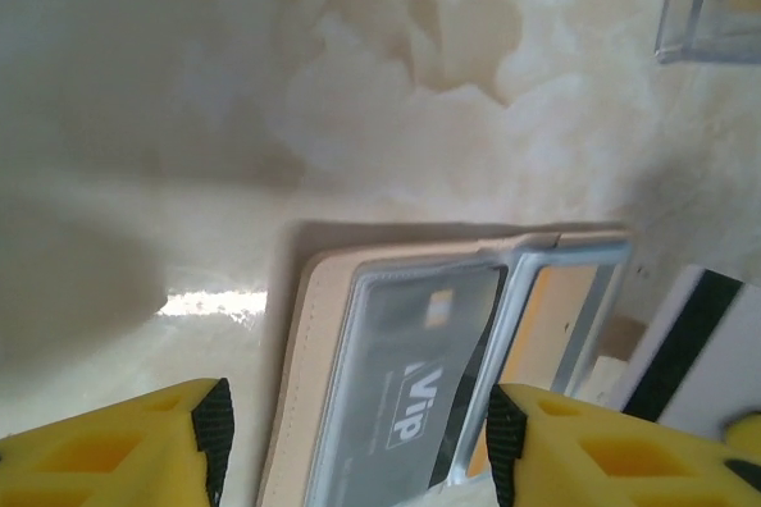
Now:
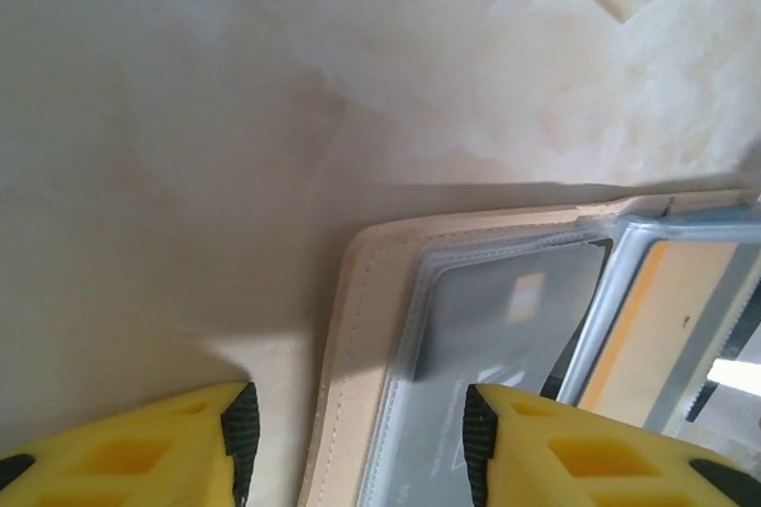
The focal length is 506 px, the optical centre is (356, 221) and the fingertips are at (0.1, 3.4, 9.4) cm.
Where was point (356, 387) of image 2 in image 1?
[310, 374]
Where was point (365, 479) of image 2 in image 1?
[317, 453]
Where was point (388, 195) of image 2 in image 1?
[335, 229]
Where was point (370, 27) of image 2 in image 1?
[323, 115]
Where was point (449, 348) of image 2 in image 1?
[380, 346]
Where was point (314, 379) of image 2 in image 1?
[277, 368]
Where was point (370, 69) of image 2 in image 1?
[322, 143]
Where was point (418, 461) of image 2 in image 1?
[358, 439]
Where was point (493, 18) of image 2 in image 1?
[410, 107]
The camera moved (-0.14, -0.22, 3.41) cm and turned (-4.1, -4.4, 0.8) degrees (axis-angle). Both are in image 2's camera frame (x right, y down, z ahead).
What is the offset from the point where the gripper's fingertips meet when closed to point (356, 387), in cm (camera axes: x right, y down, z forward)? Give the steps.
Match in image 1: (310, 374)
Lens distortion: small
Without the rotation = (310, 374) rotated by (4.1, 4.4, -0.8) degrees = (351, 335)
Parallax in y = 335 - 387 = -52 px
Pixels from centre = 335 - 221 = 114 px
Depth = (focal length × move down - pixels from centre × move ahead) / parallax = (506 × (-0.22) - 114 × 3.41) / (-52) = (-111.32 - 388.74) / (-52) = -500.06 / (-52) = 9.6 cm
Right of the camera = (x - centre x) × depth / focal length = (356 - 356) × 9.6 / 506 = 0.0 cm
Down from the camera = (y - centre y) × depth / focal length = (387 - 221) × 9.6 / 506 = 3.1 cm
From the fingertips = (right, down, depth) - fingertips = (0.0, 3.1, 9.6) - (0.1, 3.4, 9.4) = (-0.1, -0.3, 0.2) cm
Between the fingers? yes
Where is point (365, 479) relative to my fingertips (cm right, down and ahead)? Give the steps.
Match in image 1: (317, 453)
Lens distortion: small
Without the rotation = (317, 453) rotated by (4.1, 4.4, -0.8) degrees = (359, 410)
Parallax in y = 410 - 479 = -69 px
Pixels from centre = 410 - 221 = 189 px
Depth = (focal length × move down - pixels from centre × move ahead) / parallax = (506 × (-0.22) - 189 × 3.41) / (-69) = (-111.32 - 644.49) / (-69) = -755.81 / (-69) = 11.0 cm
Right of the camera = (x - centre x) × depth / focal length = (365 - 356) × 11.0 / 506 = 0.2 cm
Down from the camera = (y - centre y) × depth / focal length = (479 - 221) × 11.0 / 506 = 5.6 cm
From the fingertips = (right, down, depth) - fingertips = (0.2, 5.6, 11.0) - (0.1, 3.4, 9.4) = (0.1, 2.2, 1.6) cm
Between the fingers? no
